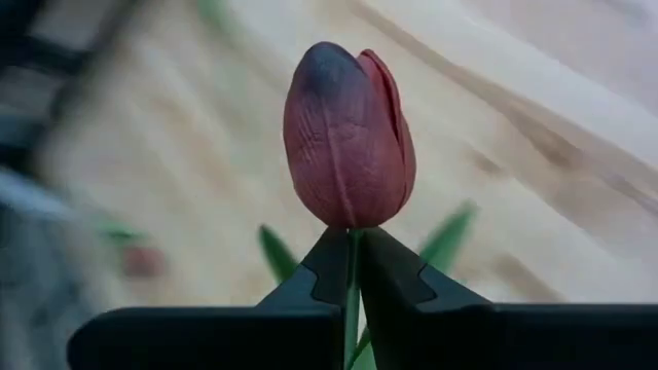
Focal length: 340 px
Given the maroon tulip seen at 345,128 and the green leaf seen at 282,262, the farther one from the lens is the green leaf.
